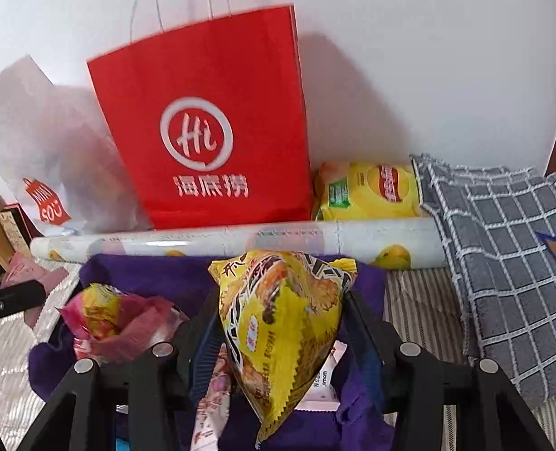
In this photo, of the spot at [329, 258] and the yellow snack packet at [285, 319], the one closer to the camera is the yellow snack packet at [285, 319].
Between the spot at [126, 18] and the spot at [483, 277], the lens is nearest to the spot at [483, 277].
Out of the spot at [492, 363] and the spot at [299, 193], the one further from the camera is the spot at [299, 193].
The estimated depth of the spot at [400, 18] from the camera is twenty-five centimetres.
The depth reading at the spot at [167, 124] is twenty-seven centimetres.
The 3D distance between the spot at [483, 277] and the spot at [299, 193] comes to twenty-one centimetres.
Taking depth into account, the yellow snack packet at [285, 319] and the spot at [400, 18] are thirty-six centimetres apart.
